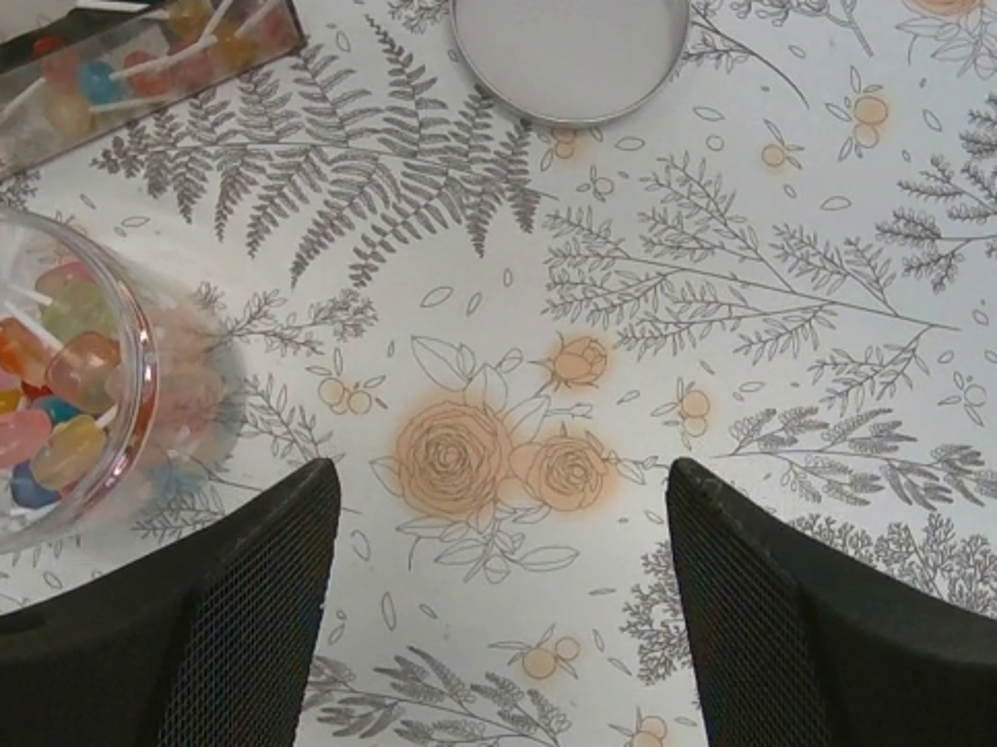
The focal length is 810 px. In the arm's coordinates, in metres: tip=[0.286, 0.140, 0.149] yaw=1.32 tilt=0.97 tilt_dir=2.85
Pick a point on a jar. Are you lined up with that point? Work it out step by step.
Jar: pixel (42, 386)
Where the gripper would land if it went straight down: (486, 465)
Gap right in the image ≈ -0.133 m
Gap up in the image ≈ 0.024 m
Image right, in the arm's axes = (cos(yaw), sin(yaw)) = (cos(1.32), sin(1.32)) = (0.248, 0.969)
Image up, in the arm's axes = (-sin(yaw), cos(yaw)) = (-0.969, 0.248)
Move = gap right × image right + gap up × image up = -0.133 × (0.248, 0.969) + 0.024 × (-0.969, 0.248) = (-0.056, -0.123) m
Goal = tip + move = (0.286, 0.140) + (-0.056, -0.123) = (0.230, 0.017) m
Distance to move = √((-0.056)² + (-0.123)²) = 0.135 m
Lined up (within 0.02 m)? 0.135 ≥ 0.02, so no
